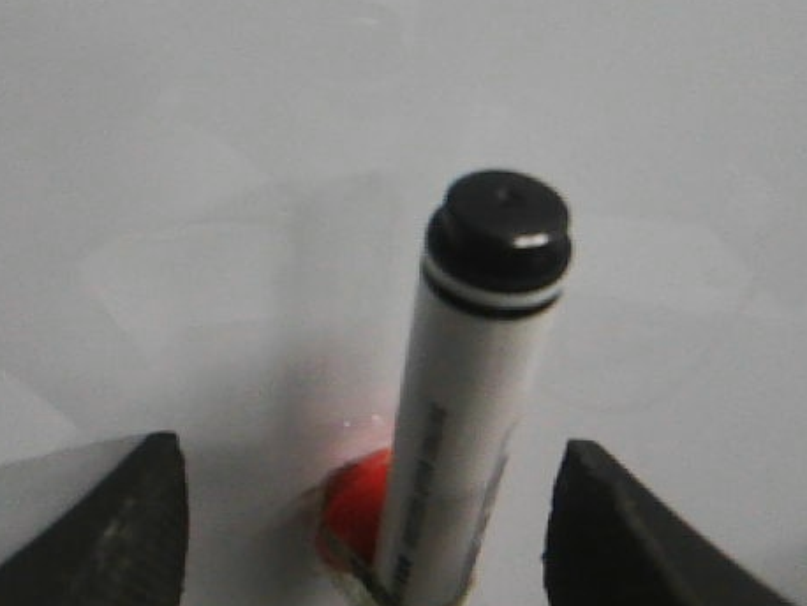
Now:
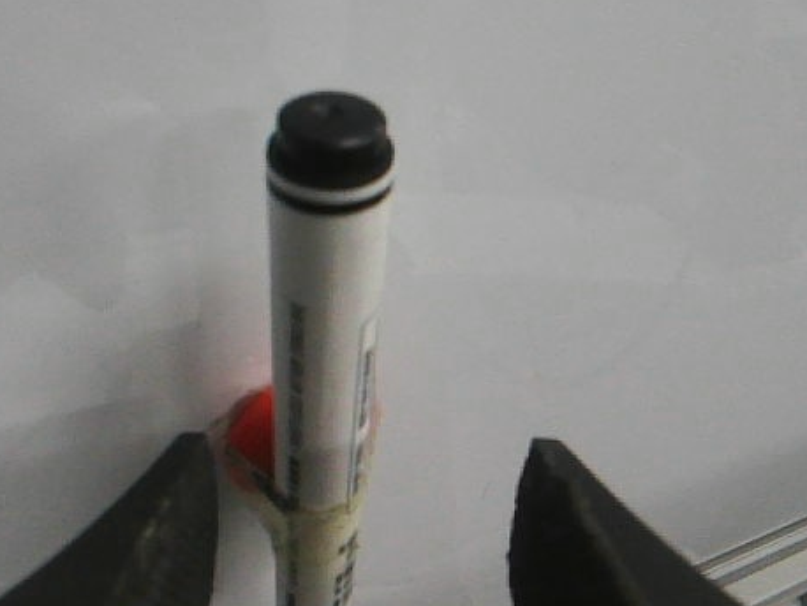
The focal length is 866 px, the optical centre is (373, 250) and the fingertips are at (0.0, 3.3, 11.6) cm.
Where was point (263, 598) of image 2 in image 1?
out of view
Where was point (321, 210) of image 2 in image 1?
[483, 312]
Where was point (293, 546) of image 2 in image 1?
out of view
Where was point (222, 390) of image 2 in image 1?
[317, 459]
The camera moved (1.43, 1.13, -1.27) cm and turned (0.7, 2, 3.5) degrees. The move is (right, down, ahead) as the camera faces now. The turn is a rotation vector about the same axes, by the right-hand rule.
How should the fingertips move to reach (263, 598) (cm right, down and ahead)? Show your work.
In image 1: out of view, so can't triangulate
Estimated depth ~ 19.7 cm
Right of the camera = (x - centre x) * depth / focal length = (263 - 373) * 19.7 / 866 = -2.5 cm
Down from the camera = (y - centre y) * depth / focal length = (598 - 250) * 19.7 / 866 = 7.9 cm
Offset = (right, down, depth) - fingertips = (-2.5, 7.9, 19.7) - (0.0, 3.3, 11.6) = (-2.5, 4.6, 8.1) cm
Between the fingers? no
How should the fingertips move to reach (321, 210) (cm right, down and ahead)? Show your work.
In image 1: (483, 312)
Lens distortion: small
Corrected for the turn = (483, 312) rotated by (-0.7, -2, -3.5) degrees = (456, 316)
Disparity in x = 456 - 321 = 135 px
Pixels from centre = 456 - 373 = 83 px
Depth = (focal length * move right - pixels from centre * move ahead) / disparity = (866 * 1.43 - 83 * (-1.27)) / 135 = (1238.38 - (-105.41)) / 135 = 1343.79 / 135 = 10.0 cm
Right of the camera = (x - centre x) * depth / focal length = (321 - 373) * 10.0 / 866 = -0.6 cm
Down from the camera = (y - centre y) * depth / focal length = (210 - 250) * 10.0 / 866 = -0.5 cm
Offset = (right, down, depth) - fingertips = (-0.6, -0.5, 10.0) - (0.0, 3.3, 11.6) = (-0.6, -3.8, -1.6) cm
Between the fingers? no
